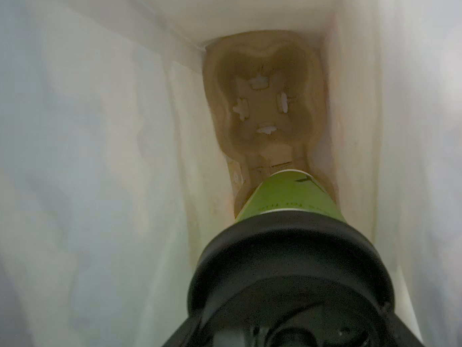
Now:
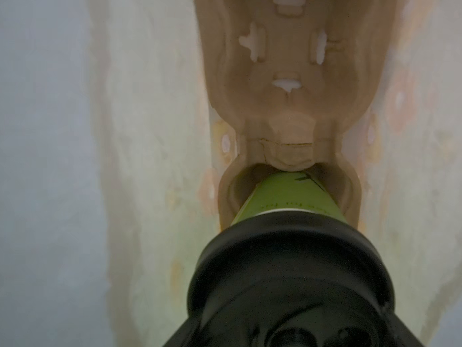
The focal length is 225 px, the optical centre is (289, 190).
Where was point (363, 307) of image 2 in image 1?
on the gripper
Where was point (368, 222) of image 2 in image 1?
hidden
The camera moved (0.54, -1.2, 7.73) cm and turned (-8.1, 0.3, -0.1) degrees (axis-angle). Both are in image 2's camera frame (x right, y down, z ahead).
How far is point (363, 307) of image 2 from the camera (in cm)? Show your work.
Match in image 1: it moves with the camera, so can't triangulate
Estimated depth: about 6.9 cm
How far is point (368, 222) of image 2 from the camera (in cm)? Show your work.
Match in image 1: hidden, so can't triangulate
Estimated depth: about 21.9 cm
